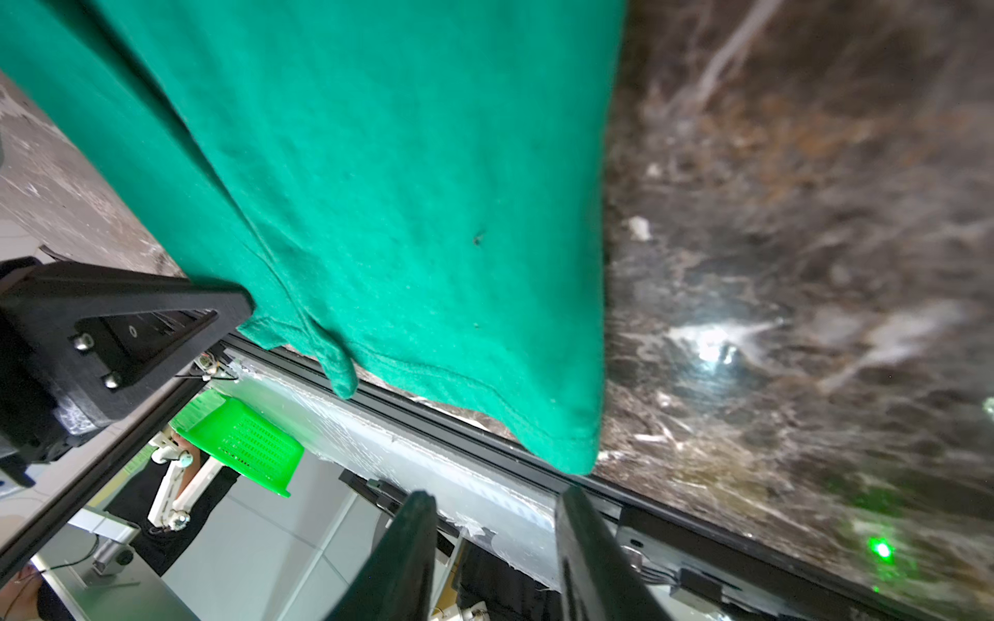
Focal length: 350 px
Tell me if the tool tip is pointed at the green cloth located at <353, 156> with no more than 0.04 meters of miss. no
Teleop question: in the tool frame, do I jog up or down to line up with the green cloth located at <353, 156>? up
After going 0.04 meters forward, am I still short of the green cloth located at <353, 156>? no
